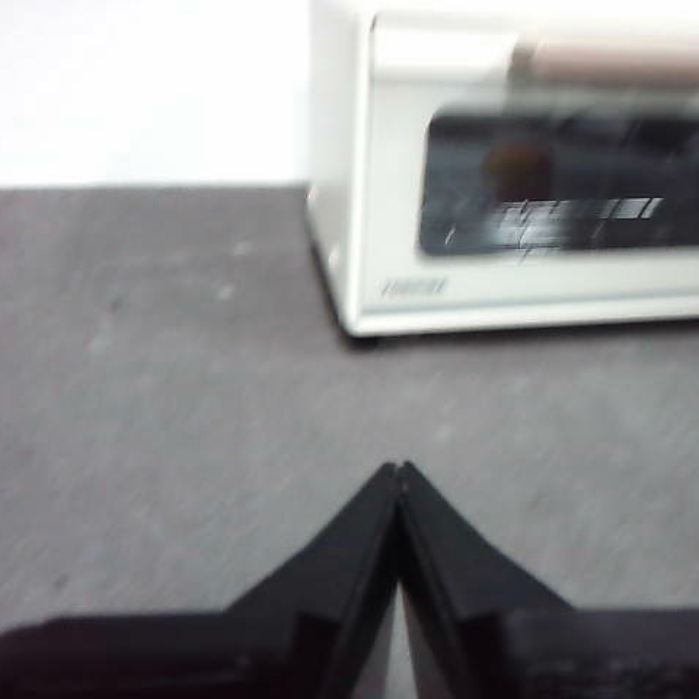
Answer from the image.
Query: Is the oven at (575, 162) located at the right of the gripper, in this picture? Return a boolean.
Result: true
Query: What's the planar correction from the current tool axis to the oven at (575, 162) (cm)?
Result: 10.4 right and 3.8 up
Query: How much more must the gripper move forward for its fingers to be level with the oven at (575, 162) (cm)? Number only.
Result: 29.7
